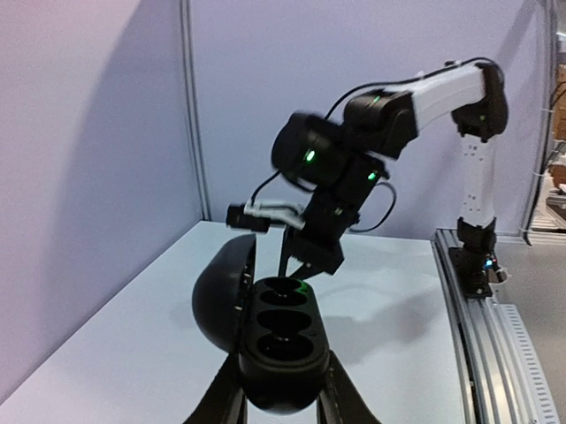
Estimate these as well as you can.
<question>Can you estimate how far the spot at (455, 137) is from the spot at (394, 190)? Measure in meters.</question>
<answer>roughly 0.227 meters</answer>
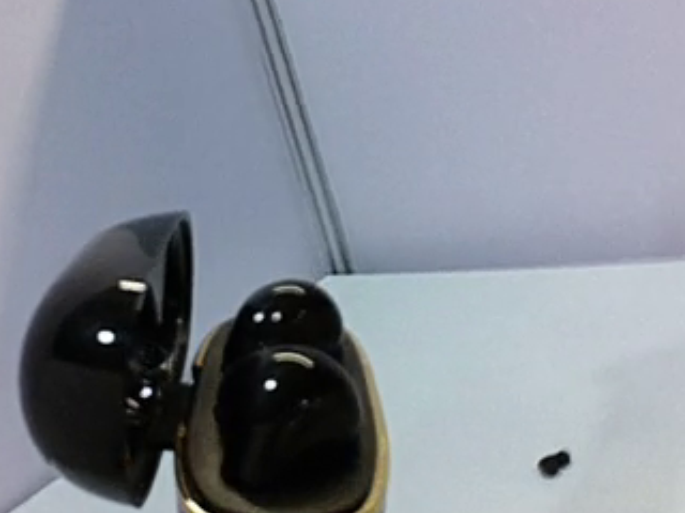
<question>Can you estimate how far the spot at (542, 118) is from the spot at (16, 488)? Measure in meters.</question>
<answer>roughly 0.740 meters</answer>
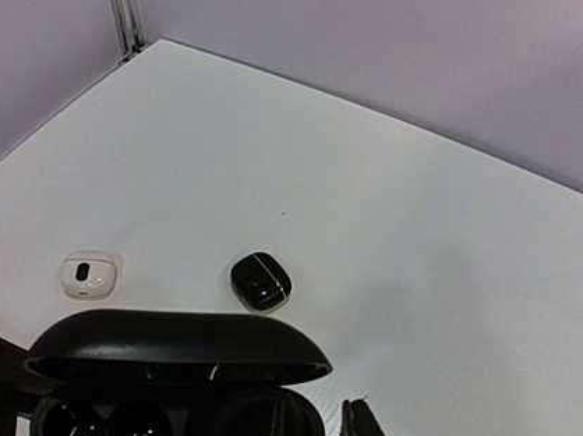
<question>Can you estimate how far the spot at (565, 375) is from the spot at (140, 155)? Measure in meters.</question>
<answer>roughly 0.509 meters</answer>
